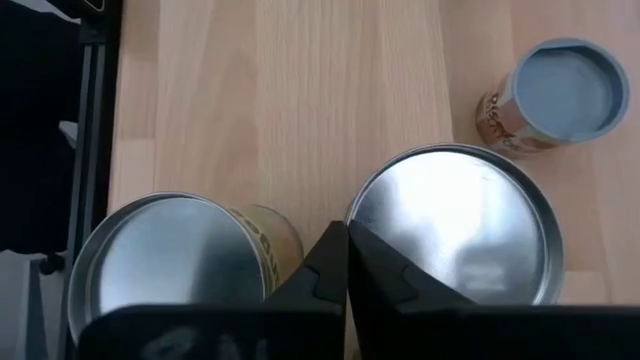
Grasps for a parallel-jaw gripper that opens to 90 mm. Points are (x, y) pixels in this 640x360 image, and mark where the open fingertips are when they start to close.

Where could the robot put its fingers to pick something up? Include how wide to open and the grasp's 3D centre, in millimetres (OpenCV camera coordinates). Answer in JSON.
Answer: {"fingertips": [[499, 58], [578, 160]], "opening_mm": 87, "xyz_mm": [150, -49, 219]}

